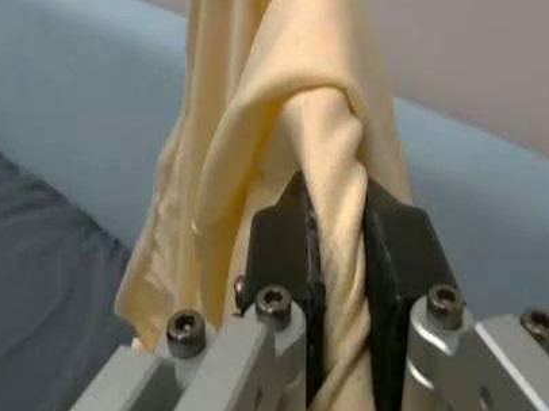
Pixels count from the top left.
Q: Is the point at (80, 294) nearer than 1800 millimeters to the camera or not?
A: yes
Q: Out of the point at (65, 218) and the point at (463, 258), which is closer in?
A: Going with the point at (463, 258).
Q: What's the depth to the point at (438, 60)?
A: It's about 635 millimeters away.
Q: From this vantage point, how far off is the point at (541, 66)?
A: Maybe 571 millimeters.
Q: Please report the distance between the lens and the point at (119, 125).
A: Somewhere near 904 millimeters.
